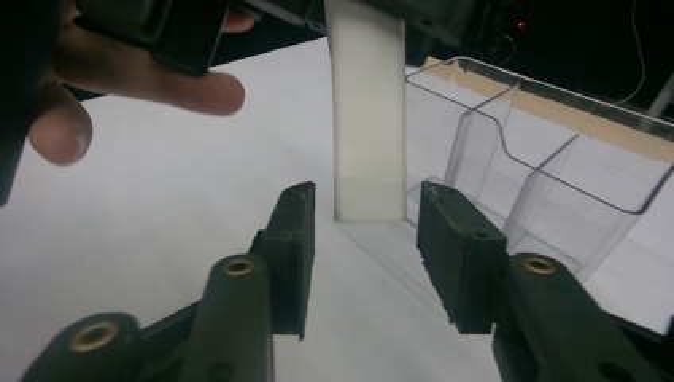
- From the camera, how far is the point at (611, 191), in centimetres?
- 18.3 cm
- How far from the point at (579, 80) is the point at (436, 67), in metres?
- 1.547 m
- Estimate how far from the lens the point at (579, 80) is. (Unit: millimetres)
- 1398 mm
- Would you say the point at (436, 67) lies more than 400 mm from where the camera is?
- nope
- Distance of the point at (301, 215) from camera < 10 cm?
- yep
